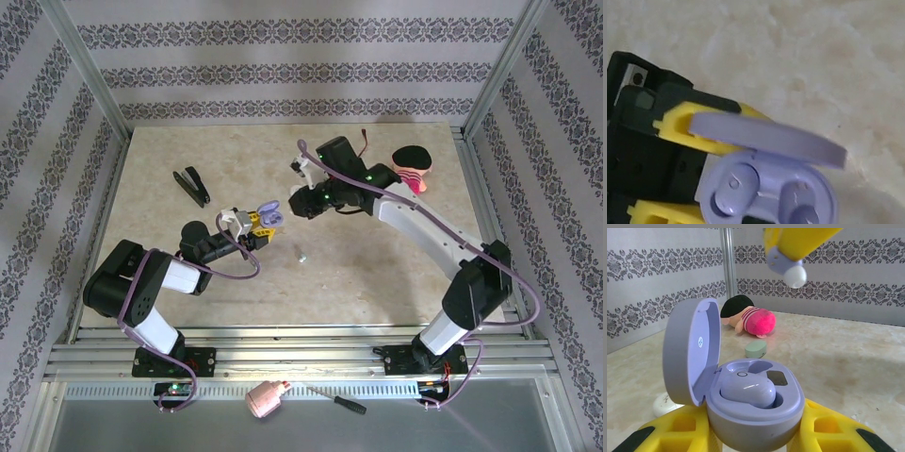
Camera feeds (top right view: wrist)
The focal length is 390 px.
Comparing how far the empty well at (798, 212) and pixel (617, 26) are from the camera, the nearer is the empty well at (798, 212).
The camera is separated from pixel (902, 190) by twenty-nine centimetres.
Comparing pixel (793, 32) with pixel (670, 92), the nearer to the camera is pixel (670, 92).
The estimated depth of pixel (630, 98) from the camera is seventeen centimetres.
The direct distance between pixel (904, 145) and the empty well at (798, 212) works out to nineteen centimetres.
The real-world distance between pixel (630, 98) and pixel (902, 190) is approximately twenty-two centimetres.
The camera sees pixel (904, 145) at a depth of thirty centimetres.
The z-distance from the camera to pixel (611, 9) is fifty-six centimetres.
